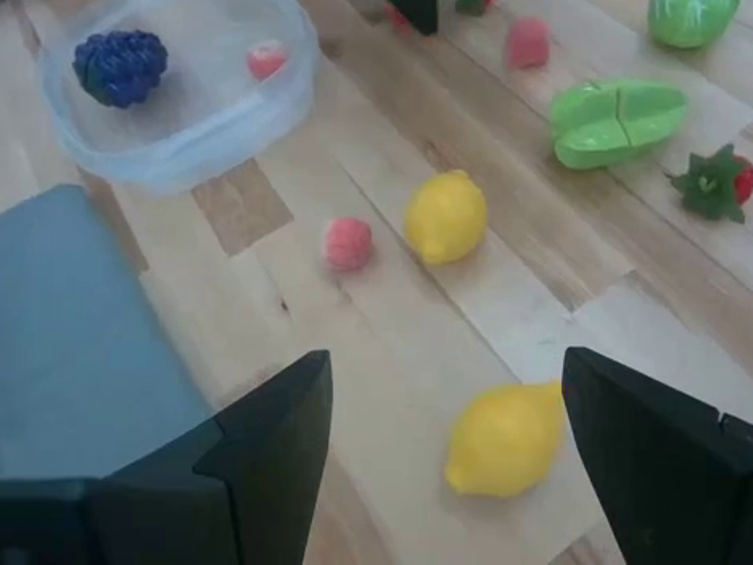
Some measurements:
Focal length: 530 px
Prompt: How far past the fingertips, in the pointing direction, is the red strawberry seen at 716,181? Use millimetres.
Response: 168

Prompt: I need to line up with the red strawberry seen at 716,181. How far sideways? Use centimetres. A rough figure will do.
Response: 15 to the right

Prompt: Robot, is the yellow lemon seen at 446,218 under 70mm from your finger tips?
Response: Nope.

